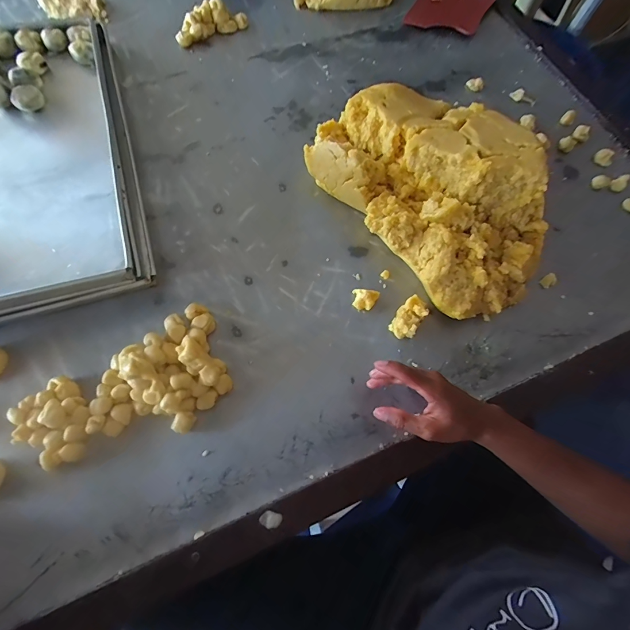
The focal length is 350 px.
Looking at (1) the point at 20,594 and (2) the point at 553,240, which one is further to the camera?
(2) the point at 553,240

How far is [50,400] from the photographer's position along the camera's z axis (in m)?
0.376

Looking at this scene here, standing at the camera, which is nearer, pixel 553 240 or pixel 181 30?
pixel 553 240

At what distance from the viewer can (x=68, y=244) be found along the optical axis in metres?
0.437

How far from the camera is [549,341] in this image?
45.1 centimetres

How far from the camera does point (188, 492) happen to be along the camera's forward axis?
1.221ft

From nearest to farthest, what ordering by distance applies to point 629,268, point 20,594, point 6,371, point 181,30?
point 20,594
point 6,371
point 629,268
point 181,30

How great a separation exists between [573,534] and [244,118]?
67.7 centimetres

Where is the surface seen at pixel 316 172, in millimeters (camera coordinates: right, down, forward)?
(2, -202, 499)

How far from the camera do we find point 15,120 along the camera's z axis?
52.0 centimetres

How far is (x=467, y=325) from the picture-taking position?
452 mm

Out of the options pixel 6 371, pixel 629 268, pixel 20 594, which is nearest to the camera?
pixel 20 594

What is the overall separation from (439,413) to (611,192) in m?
0.475

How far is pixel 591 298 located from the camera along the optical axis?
486 millimetres

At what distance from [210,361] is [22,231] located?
0.296 m

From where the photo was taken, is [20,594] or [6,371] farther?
[6,371]

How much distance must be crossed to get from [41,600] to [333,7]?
95.8 centimetres

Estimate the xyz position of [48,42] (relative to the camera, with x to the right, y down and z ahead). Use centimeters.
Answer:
(-42.4, -43.4, 55.9)

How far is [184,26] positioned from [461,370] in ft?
2.361

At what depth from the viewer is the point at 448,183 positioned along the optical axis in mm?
433

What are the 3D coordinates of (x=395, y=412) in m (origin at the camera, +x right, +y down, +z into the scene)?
(0.082, 0.099, 0.357)

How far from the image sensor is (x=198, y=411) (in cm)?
39.7

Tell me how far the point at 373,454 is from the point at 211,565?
0.640 ft
